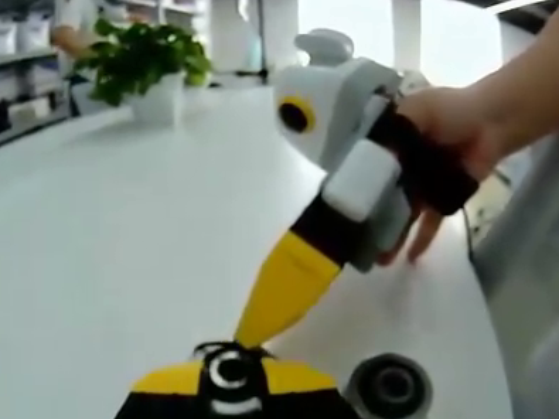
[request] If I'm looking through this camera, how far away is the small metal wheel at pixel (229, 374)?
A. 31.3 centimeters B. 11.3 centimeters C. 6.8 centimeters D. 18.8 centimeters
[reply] B. 11.3 centimeters
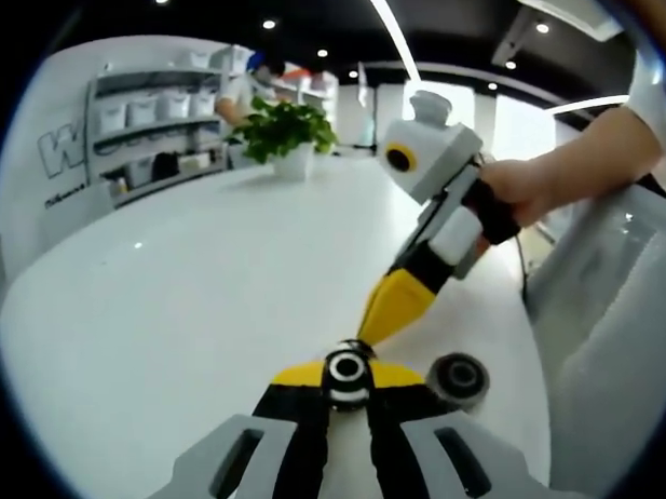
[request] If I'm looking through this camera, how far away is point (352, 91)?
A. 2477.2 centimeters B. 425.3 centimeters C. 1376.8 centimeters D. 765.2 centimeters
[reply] B. 425.3 centimeters
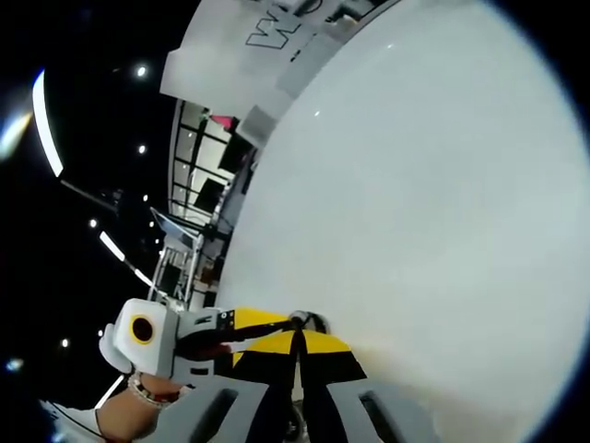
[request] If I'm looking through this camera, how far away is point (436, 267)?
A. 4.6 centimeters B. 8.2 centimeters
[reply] B. 8.2 centimeters
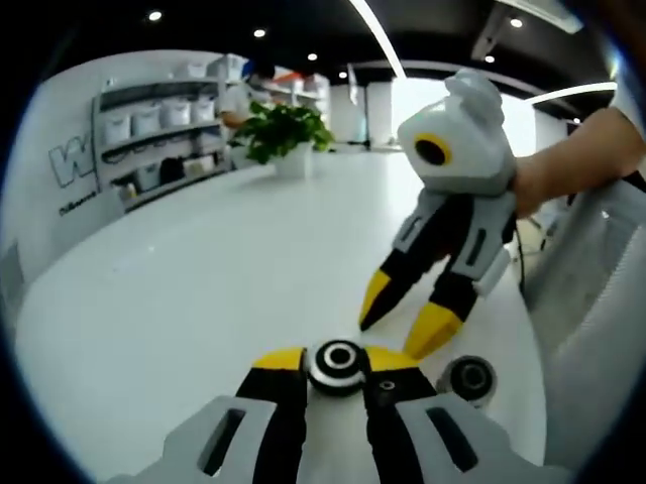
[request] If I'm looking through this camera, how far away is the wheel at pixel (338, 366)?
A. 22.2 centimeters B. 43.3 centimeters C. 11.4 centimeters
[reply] C. 11.4 centimeters
